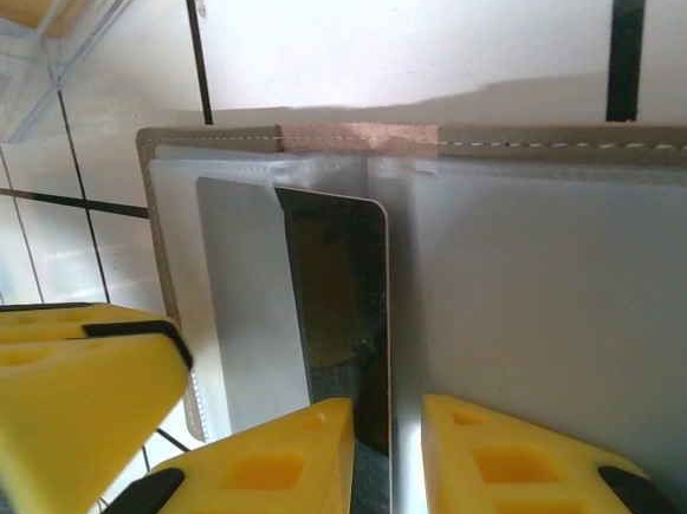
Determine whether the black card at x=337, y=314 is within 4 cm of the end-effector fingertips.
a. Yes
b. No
a
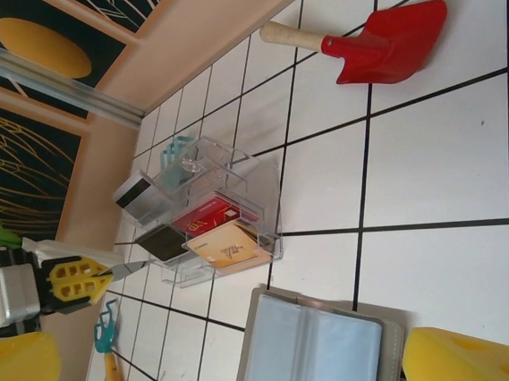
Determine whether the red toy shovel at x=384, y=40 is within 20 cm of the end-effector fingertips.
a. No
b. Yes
a
